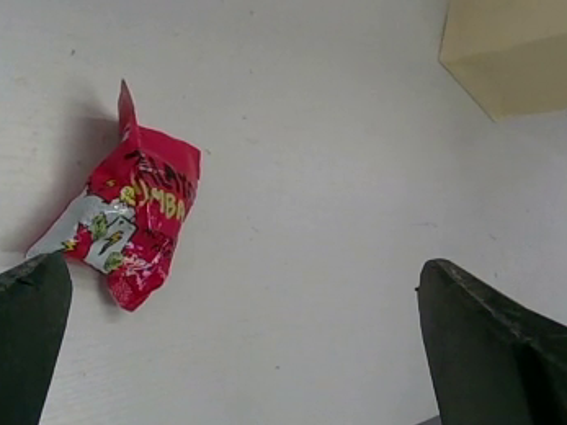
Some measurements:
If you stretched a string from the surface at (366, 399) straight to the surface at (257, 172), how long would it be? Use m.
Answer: Around 0.186 meters.
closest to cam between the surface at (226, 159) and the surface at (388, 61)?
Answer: The surface at (226, 159).
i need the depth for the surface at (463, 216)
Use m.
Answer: Around 0.580 meters.
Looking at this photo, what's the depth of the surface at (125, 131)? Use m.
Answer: Around 0.300 meters.
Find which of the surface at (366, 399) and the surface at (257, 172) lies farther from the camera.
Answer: The surface at (366, 399).
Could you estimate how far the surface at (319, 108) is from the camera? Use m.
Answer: Around 0.444 meters.
